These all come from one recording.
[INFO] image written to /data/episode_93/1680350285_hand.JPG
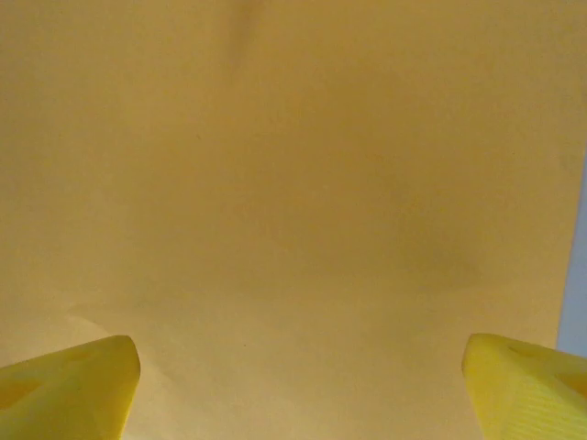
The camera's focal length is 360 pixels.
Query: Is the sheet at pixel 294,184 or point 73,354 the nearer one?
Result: point 73,354
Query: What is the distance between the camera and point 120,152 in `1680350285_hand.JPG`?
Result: 9.7 cm
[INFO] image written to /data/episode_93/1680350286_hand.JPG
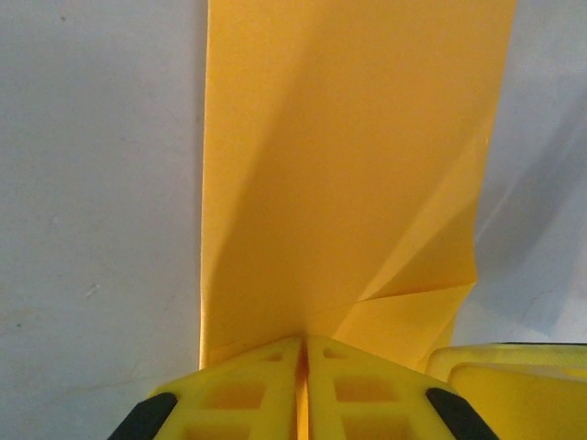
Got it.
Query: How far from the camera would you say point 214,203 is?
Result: 7.0 cm
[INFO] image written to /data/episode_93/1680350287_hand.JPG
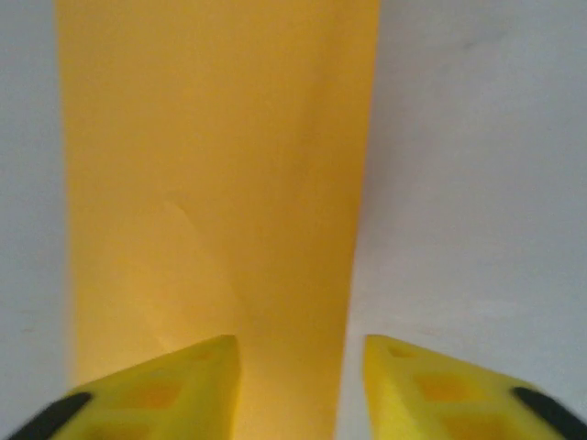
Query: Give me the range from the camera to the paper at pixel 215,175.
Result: 12.0 cm
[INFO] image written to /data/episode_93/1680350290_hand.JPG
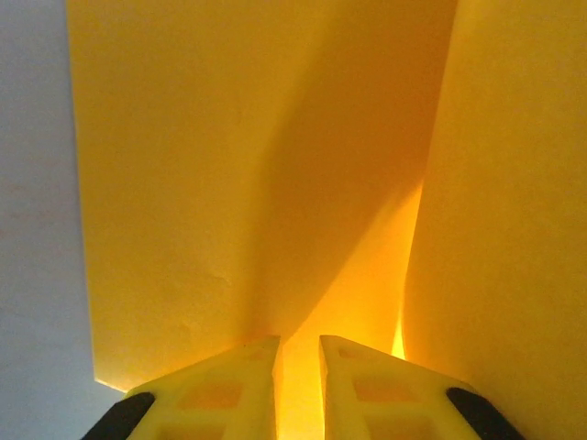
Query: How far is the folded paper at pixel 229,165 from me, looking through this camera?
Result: 7.8 cm
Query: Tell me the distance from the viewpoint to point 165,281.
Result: 7.8 cm
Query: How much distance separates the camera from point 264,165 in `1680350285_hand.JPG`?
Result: 9.9 cm
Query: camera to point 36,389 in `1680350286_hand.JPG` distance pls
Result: 6.1 cm
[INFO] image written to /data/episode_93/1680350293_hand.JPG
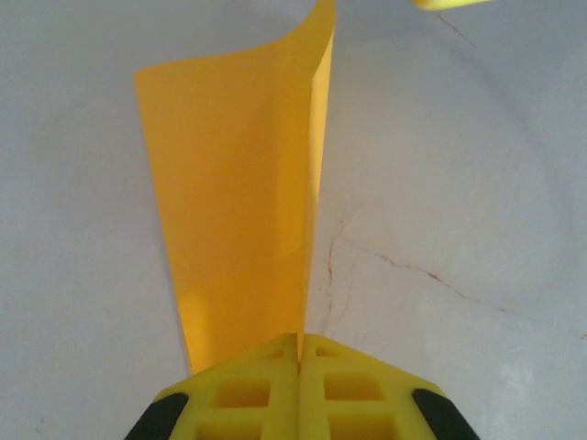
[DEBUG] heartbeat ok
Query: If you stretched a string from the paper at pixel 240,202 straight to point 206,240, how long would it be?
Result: 1.8 cm
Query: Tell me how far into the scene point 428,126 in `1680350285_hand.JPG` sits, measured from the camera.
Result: 9.8 cm
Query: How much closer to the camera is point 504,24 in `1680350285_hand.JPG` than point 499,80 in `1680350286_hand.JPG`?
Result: 2.2 cm
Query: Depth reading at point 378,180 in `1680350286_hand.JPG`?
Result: 9.4 cm
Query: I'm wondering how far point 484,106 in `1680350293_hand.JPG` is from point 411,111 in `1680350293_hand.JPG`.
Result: 3.3 cm
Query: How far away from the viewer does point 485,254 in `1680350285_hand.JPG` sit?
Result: 11.0 cm
